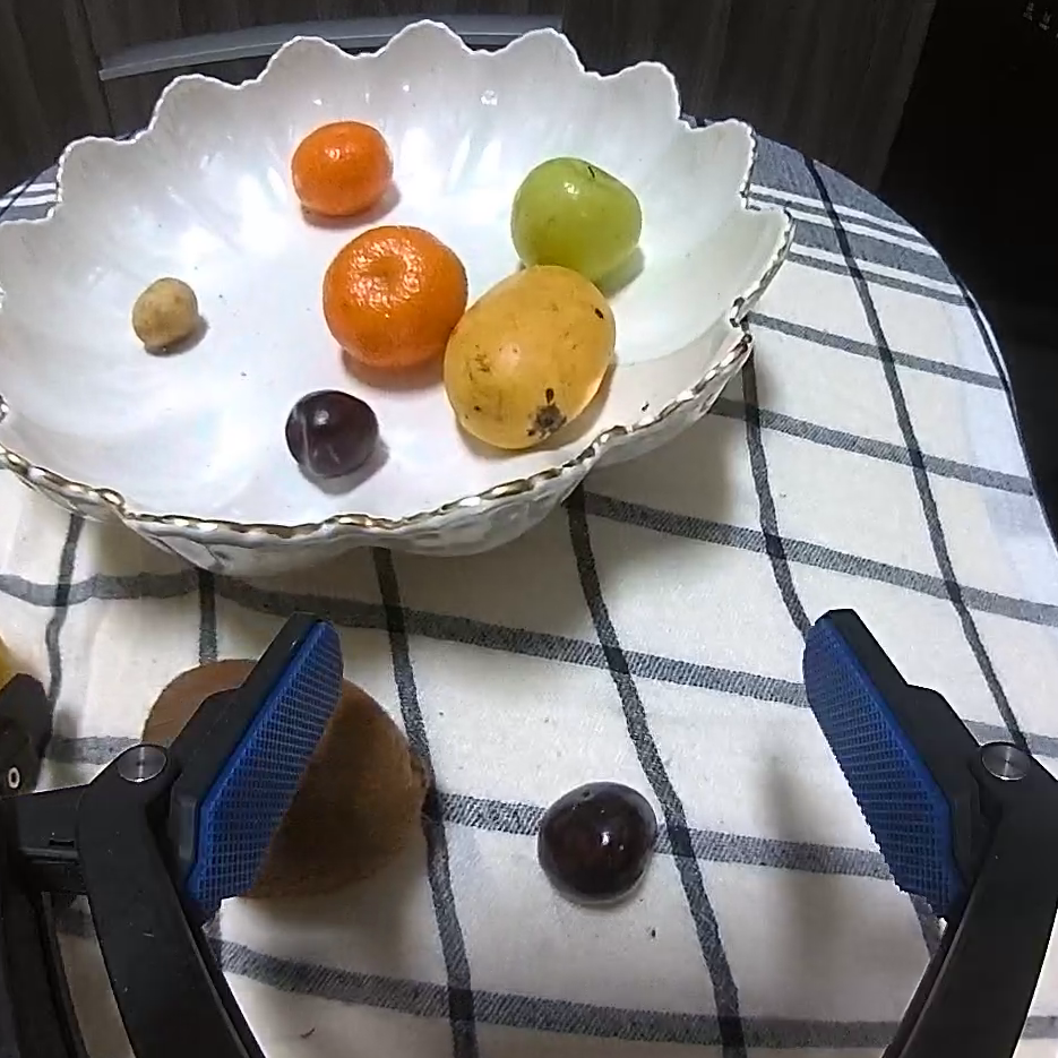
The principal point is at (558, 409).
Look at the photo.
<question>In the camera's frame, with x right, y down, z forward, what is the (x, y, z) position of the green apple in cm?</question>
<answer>0.2, -7.4, 23.4</answer>
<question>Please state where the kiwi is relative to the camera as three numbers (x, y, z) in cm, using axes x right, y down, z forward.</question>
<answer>-4.5, 7.0, 11.5</answer>
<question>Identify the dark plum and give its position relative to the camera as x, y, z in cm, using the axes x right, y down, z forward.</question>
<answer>0.5, 8.7, 12.9</answer>
